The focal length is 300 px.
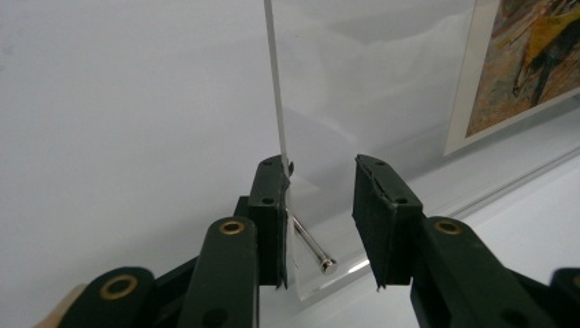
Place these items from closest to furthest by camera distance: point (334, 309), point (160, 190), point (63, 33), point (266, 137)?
1. point (334, 309)
2. point (160, 190)
3. point (266, 137)
4. point (63, 33)

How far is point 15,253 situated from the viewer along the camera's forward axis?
0.139m

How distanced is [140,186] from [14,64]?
0.462 feet

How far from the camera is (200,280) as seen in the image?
0.182 ft

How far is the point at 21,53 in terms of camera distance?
212mm

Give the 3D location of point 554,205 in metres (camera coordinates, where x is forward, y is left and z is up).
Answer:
(0.194, -0.176, -0.028)

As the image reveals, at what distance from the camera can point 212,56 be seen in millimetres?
238

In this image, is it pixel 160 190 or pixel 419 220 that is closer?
pixel 419 220

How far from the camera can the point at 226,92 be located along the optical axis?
21.7 centimetres

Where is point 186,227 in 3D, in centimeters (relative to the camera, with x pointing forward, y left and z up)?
(15.6, 5.4, -3.4)

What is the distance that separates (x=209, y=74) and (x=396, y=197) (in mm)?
189

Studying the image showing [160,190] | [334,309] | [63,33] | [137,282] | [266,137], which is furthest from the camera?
[63,33]

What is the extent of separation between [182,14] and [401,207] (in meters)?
0.270

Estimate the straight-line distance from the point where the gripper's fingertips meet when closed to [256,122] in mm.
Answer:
103

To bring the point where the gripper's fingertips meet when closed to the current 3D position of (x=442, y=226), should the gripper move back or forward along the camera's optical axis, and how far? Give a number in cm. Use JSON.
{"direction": "back", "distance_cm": 4.0}

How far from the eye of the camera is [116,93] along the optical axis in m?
0.204

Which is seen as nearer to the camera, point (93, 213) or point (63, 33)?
point (93, 213)

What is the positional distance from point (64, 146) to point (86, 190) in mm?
36

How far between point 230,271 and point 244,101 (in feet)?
0.558

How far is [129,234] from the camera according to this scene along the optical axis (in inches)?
5.93

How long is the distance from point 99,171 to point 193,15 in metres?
0.171

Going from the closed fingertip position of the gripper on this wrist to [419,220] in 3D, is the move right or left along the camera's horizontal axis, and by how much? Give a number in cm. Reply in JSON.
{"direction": "right", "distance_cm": 2.3}

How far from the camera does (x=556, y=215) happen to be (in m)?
0.189

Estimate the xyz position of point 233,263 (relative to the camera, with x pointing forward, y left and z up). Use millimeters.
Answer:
(60, 11, -20)

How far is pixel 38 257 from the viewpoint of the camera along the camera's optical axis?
0.456 ft

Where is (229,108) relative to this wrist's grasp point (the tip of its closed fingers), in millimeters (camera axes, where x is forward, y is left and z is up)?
(96, 53, 45)

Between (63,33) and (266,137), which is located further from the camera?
(63,33)
